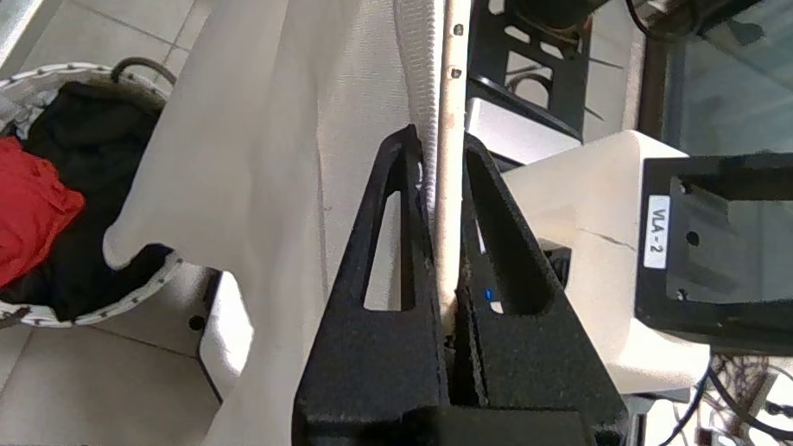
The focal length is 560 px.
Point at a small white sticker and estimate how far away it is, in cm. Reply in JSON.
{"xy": [654, 261], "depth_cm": 28.7}
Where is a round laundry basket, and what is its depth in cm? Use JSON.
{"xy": [17, 97], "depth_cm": 84.2}
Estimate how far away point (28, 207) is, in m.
0.795
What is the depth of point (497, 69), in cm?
60.3
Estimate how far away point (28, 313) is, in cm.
80.2
